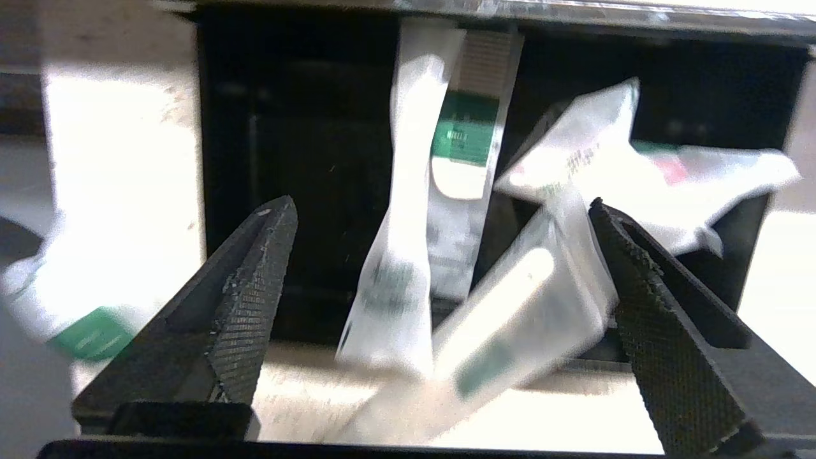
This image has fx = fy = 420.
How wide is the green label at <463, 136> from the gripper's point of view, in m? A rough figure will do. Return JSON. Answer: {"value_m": 0.02}
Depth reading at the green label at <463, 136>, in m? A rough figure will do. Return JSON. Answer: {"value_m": 0.18}
